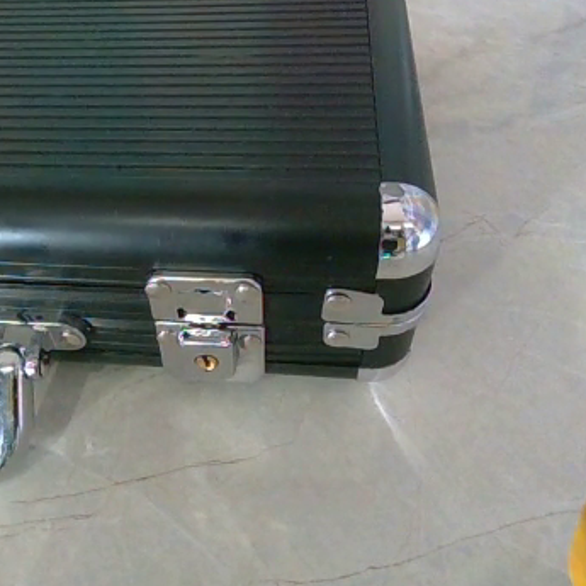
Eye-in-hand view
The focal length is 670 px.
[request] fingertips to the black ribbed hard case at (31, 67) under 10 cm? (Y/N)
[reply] N
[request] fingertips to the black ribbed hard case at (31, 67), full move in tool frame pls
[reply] left: 5.7 cm, up: 4.6 cm and forward: 12.8 cm
